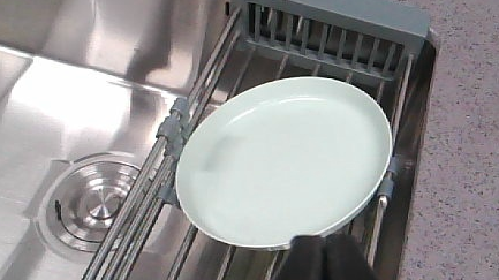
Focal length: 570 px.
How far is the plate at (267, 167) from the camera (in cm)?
46.0
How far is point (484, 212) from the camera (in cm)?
42.7
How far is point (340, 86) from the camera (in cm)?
50.7
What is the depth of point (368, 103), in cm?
48.7
